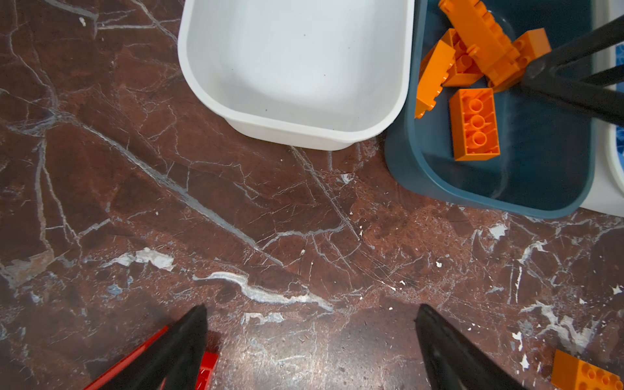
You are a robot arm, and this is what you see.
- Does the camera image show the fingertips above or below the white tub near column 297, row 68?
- In the camera image, the fingertips are below the white tub near column 297, row 68.
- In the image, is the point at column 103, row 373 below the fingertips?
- Yes.
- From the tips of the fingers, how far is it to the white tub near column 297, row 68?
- About 21.2 centimetres straight-line.
